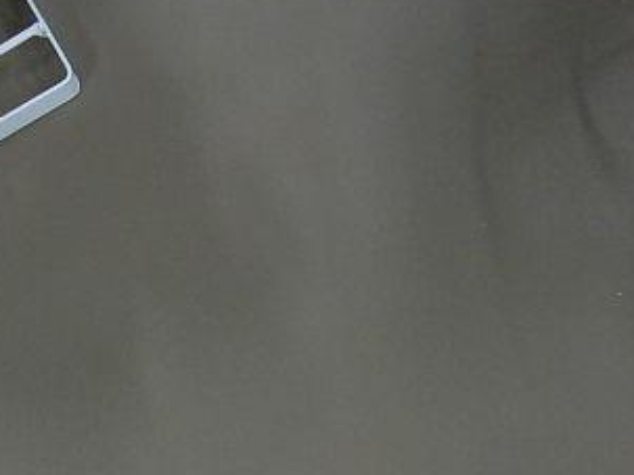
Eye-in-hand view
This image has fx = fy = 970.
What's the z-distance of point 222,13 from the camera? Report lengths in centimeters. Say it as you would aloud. forty-one centimetres
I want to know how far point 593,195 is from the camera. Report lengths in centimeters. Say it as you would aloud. thirty-nine centimetres
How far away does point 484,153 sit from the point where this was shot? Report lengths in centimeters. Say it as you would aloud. thirty-nine centimetres
